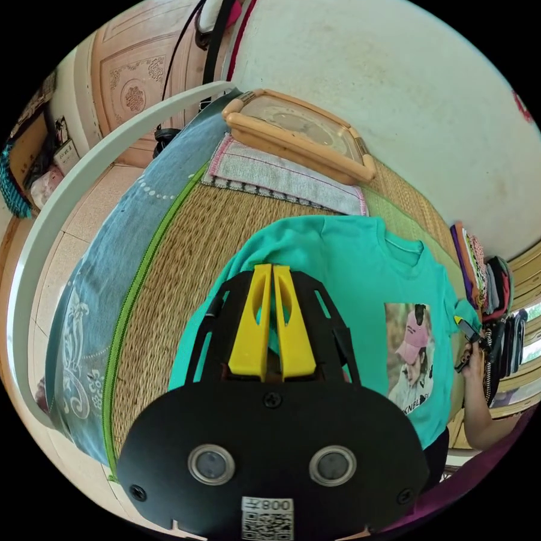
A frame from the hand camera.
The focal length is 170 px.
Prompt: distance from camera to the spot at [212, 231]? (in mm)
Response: About 277 mm.

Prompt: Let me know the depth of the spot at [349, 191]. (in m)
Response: About 0.394 m.

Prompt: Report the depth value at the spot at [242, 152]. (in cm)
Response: About 33.5 cm.

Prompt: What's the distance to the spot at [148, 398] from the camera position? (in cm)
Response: About 15.9 cm.

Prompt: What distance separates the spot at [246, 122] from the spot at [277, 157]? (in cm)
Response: About 12.0 cm.

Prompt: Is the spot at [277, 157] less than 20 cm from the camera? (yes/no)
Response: No.

